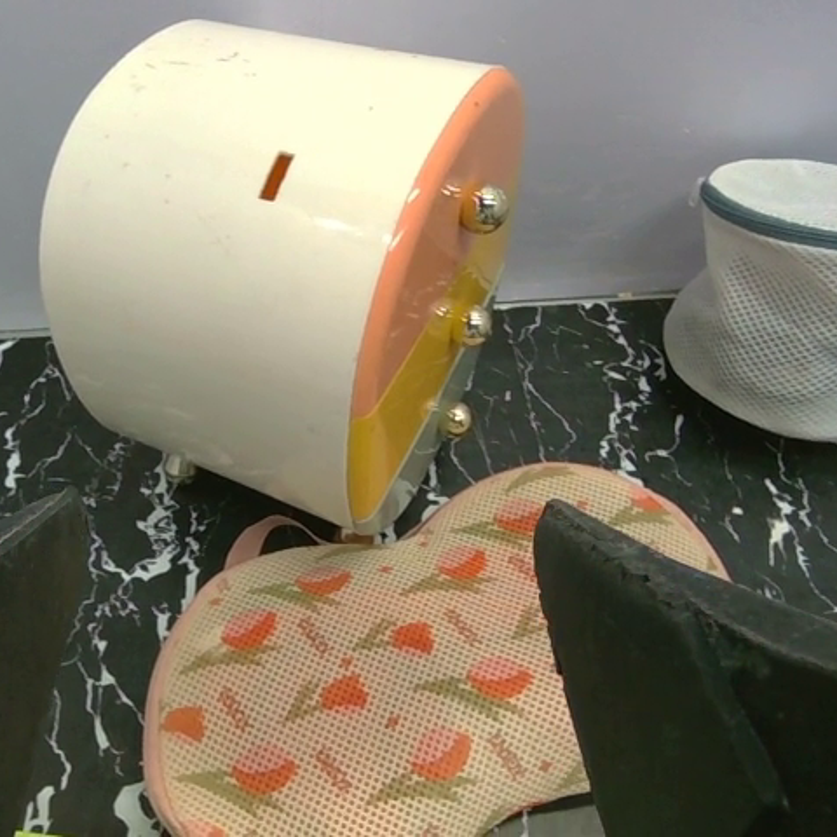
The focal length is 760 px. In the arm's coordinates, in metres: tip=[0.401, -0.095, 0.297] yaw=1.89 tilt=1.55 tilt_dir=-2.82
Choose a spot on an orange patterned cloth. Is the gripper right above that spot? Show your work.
Orange patterned cloth: pixel (358, 714)
Spot straight below the gripper: (323, 802)
Offset right in the picture ≈ 0.016 m
Offset up in the picture ≈ 0.038 m
Picture right, in the arm's axes = (cos(yaw), sin(yaw)) = (cos(1.89), sin(1.89)) = (-0.314, 0.949)
Picture up, in the arm's axes = (-sin(yaw), cos(yaw)) = (-0.949, -0.314)
Move = offset right × picture right + offset up × picture up = 0.016 × (-0.314, 0.949) + 0.038 × (-0.949, -0.314) = (-0.041, 0.003) m
Target = tip + move = (0.401, -0.095) + (-0.041, 0.003) = (0.360, -0.092) m
Distance to move = √((-0.041)² + 0.003²) = 0.041 m
Lined up (within 0.02 m)? 0.041 ≥ 0.02, so no
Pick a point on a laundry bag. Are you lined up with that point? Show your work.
Laundry bag: pixel (804, 323)
Spot straight below the gripper: (323, 802)
Offset right in the picture ≈ 0.275 m
Offset up in the picture ≈ 0.234 m
Picture right, in the arm's axes = (cos(yaw), sin(yaw)) = (cos(1.89), sin(1.89)) = (-0.314, 0.949)
Picture up, in the arm's axes = (-sin(yaw), cos(yaw)) = (-0.949, -0.314)
Move = offset right × picture right + offset up × picture up = 0.275 × (-0.314, 0.949) + 0.234 × (-0.949, -0.314) = (-0.308, 0.187) m
Target = tip + move = (0.401, -0.095) + (-0.308, 0.187) = (0.093, 0.092) m
Distance to move = √((-0.308)² + 0.187²) = 0.360 m
Lined up (within 0.02 m)? 0.360 ≥ 0.02, so no
